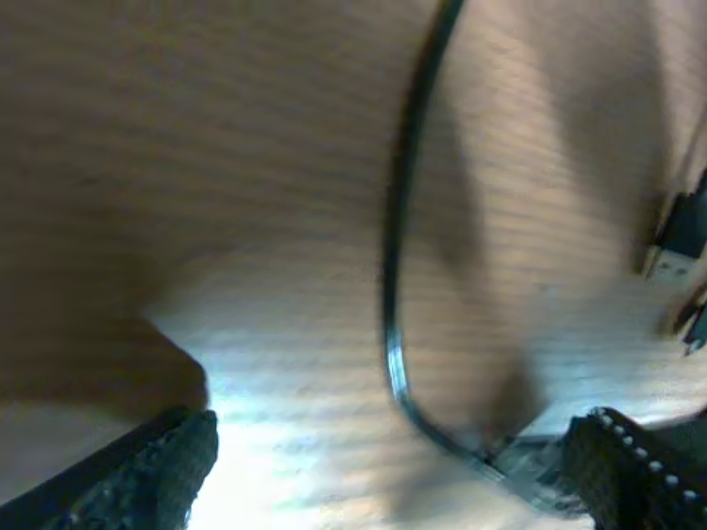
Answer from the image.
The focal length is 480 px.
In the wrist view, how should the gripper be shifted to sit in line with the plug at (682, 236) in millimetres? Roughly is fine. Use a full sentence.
Lining up the fingers on the plug at (682, 236) means moving them 104 mm to the right and 7 mm up.
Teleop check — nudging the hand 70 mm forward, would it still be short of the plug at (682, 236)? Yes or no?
Yes.
